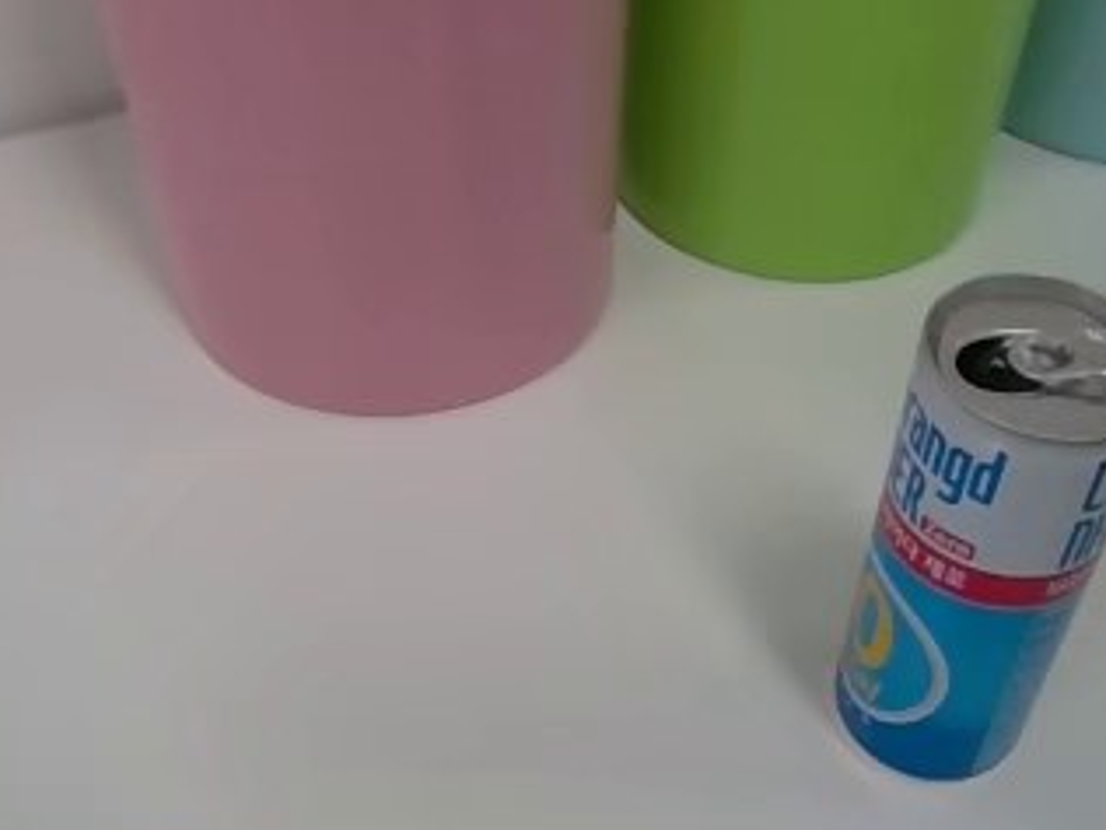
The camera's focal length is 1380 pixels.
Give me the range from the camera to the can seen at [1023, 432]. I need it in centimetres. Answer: 27.4 centimetres
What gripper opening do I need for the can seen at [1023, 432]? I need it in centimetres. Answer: 4.8 centimetres
